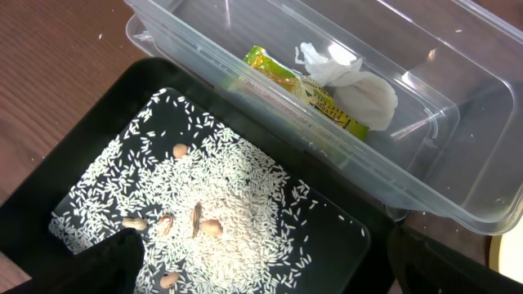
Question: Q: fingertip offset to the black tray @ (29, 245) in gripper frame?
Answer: My fingers reach the black tray @ (29, 245) once I move 191 millimetres left, 94 millimetres down and 87 millimetres forward.

